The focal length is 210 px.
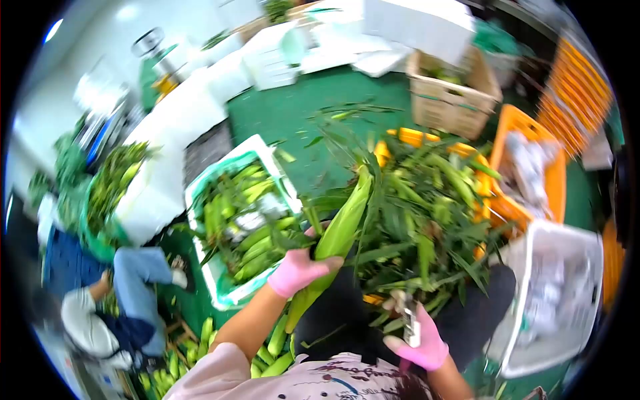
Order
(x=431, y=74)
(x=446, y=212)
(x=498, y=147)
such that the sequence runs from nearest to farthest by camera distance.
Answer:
(x=446, y=212)
(x=498, y=147)
(x=431, y=74)

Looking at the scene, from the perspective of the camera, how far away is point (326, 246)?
333 millimetres

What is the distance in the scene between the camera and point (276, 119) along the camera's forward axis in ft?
4.679

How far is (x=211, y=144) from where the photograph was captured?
49.39 inches

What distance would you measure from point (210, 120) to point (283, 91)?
666 mm

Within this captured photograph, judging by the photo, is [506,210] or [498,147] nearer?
[506,210]

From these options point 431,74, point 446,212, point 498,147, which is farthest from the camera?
point 431,74

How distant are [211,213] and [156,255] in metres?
0.423

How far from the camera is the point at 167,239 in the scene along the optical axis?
122.9 centimetres

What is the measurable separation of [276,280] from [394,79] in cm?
160.8

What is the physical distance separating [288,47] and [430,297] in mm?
2158

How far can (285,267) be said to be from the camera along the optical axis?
0.327 m

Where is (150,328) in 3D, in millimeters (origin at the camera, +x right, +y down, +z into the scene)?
(-786, 623, 564)

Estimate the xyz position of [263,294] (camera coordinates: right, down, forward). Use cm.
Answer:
(-9.5, 17.3, 32.4)

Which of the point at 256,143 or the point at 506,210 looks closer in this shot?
the point at 506,210

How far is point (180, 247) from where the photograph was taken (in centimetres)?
117.5

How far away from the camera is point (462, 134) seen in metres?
0.863

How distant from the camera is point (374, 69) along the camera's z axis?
1.190 metres

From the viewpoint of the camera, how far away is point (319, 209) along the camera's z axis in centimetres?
36.8

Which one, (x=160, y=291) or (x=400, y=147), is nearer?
(x=400, y=147)

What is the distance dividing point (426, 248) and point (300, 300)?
12.85 inches

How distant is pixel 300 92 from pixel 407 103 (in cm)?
83.4

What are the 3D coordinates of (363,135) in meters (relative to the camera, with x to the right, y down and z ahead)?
(0.268, -0.353, 1.119)
